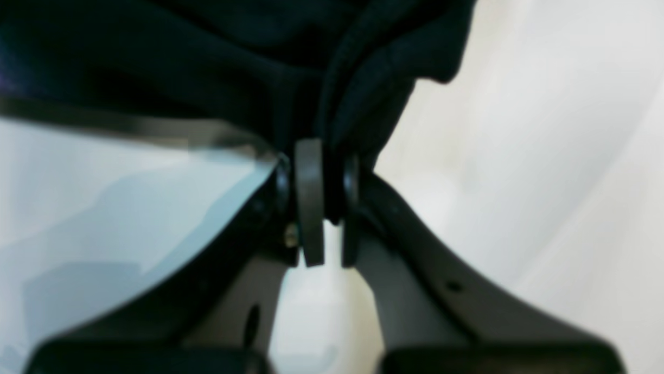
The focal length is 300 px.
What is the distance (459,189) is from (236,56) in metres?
0.128

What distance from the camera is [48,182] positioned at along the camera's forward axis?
0.395ft

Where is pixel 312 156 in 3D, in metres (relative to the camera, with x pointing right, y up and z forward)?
(-0.006, 0.009, 0.092)

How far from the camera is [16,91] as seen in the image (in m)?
0.109

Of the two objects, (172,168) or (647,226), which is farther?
(647,226)

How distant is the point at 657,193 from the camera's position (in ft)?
0.641

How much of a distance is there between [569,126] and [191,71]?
0.652 ft

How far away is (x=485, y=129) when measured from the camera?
0.518 feet

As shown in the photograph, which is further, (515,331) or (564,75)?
(564,75)

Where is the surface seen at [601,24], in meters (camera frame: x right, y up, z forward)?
(0.147, 0.089, 0.161)

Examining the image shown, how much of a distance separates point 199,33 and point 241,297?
105 millimetres

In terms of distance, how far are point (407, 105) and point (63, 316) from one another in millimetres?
186

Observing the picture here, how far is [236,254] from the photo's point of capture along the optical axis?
0.066 m

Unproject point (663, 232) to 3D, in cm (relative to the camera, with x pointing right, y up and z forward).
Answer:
(22.9, -3.1, 20.4)

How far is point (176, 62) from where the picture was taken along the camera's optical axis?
117mm

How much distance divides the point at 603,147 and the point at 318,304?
0.191 metres

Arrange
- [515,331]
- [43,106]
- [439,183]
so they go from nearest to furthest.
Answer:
[515,331] → [43,106] → [439,183]

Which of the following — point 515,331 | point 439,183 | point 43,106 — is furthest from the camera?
point 439,183

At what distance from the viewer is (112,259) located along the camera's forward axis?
13.0 cm

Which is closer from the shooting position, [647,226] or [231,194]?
[231,194]

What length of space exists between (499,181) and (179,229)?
6.59 inches

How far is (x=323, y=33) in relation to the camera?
4.81 inches

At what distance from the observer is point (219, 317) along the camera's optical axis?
0.179 feet
